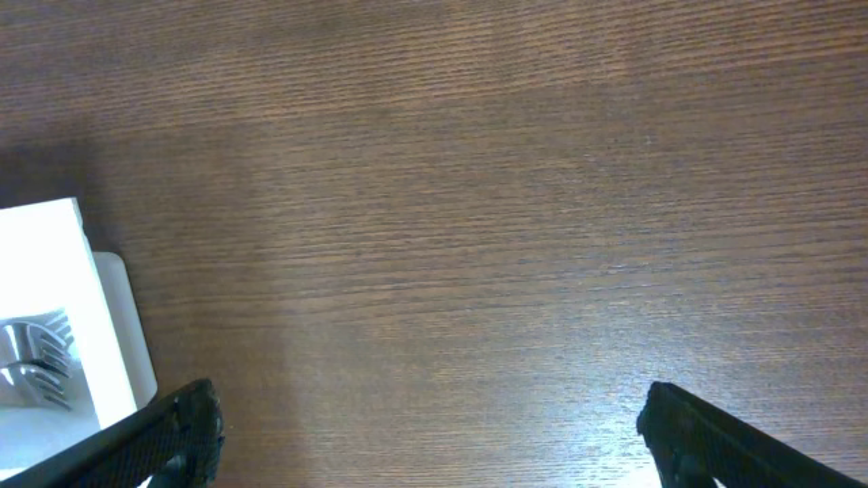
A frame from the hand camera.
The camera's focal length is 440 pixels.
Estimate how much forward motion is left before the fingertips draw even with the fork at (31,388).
about 106 mm
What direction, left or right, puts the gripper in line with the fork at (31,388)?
left
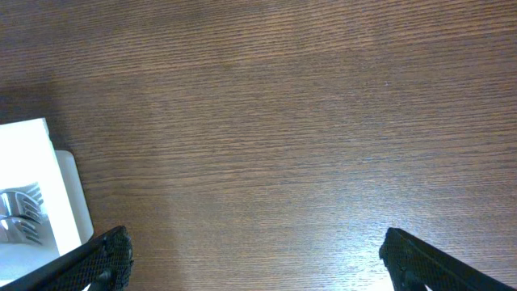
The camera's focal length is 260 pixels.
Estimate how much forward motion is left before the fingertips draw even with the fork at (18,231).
about 106 mm
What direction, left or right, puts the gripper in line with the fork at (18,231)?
left
